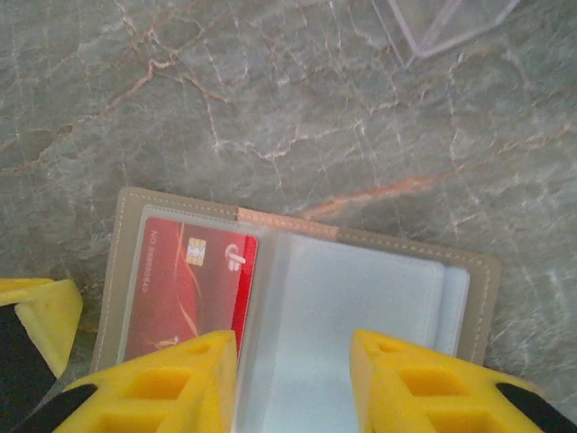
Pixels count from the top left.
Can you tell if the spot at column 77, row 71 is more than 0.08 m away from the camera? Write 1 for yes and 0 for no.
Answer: 1
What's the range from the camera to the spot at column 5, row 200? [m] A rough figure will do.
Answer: around 0.19 m
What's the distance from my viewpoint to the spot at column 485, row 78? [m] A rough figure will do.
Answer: around 0.13 m
